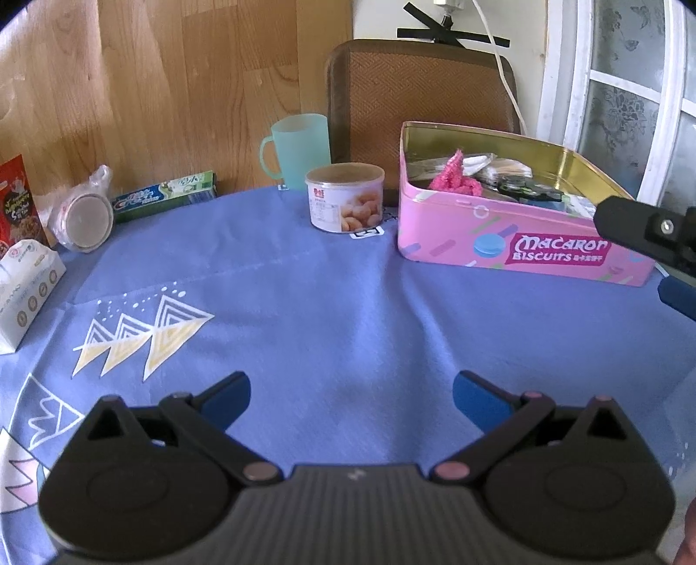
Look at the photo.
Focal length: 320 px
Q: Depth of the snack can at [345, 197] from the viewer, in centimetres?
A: 29.8 centimetres
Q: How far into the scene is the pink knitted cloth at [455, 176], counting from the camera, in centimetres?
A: 26.3 centimetres
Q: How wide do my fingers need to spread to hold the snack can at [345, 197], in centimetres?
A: 7.5 centimetres
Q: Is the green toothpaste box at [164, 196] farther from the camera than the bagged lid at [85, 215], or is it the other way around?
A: the green toothpaste box
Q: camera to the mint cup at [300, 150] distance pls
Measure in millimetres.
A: 395 millimetres
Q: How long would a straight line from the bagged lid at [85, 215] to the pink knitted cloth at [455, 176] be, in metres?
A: 0.468 metres
